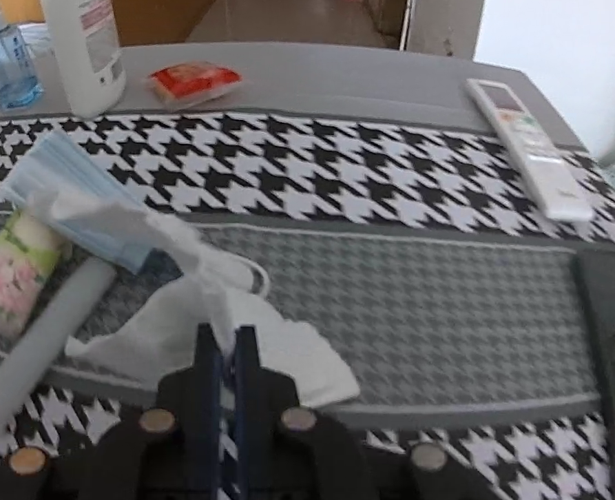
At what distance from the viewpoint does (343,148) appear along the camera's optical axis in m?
0.30

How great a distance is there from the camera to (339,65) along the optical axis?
403 mm

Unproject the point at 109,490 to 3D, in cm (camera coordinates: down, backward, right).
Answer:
(4.2, -5.8, -3.1)

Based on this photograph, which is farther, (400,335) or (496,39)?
(496,39)

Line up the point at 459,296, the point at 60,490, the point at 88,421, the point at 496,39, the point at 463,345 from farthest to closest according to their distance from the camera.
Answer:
the point at 496,39, the point at 459,296, the point at 463,345, the point at 88,421, the point at 60,490

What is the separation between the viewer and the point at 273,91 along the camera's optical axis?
357mm

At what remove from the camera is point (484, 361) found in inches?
7.76

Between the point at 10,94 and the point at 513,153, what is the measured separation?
1.524 feet

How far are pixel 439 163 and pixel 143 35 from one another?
5.959 ft

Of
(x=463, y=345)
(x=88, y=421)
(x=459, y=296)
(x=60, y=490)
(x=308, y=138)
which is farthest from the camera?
(x=308, y=138)

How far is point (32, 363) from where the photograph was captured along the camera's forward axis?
0.16 metres

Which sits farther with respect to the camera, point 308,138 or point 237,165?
point 308,138

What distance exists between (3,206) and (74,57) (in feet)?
0.44

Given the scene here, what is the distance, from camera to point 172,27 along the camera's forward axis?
6.635 feet

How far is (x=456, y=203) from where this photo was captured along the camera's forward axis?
27.3 centimetres

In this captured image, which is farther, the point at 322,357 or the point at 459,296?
the point at 459,296

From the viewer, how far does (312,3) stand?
291.2cm

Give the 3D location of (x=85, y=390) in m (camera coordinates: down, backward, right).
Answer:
(0.067, -0.168, -0.100)

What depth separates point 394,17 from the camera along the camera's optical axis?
7.842 ft

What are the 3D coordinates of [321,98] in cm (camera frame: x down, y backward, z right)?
(-13.1, -35.4, 1.5)

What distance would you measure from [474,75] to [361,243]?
305 mm

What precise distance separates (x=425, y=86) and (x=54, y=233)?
1.162 feet

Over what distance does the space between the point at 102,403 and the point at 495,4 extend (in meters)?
1.33
